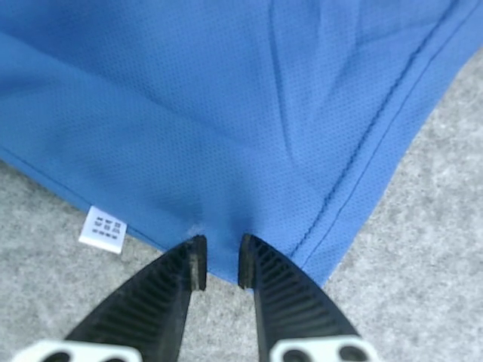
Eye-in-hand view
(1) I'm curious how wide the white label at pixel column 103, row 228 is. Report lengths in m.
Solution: 0.017 m
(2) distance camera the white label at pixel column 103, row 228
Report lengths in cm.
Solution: 14.5 cm
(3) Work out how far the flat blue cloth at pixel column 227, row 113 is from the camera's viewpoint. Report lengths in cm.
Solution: 14.3 cm
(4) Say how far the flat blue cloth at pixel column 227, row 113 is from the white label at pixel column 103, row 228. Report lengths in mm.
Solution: 72 mm
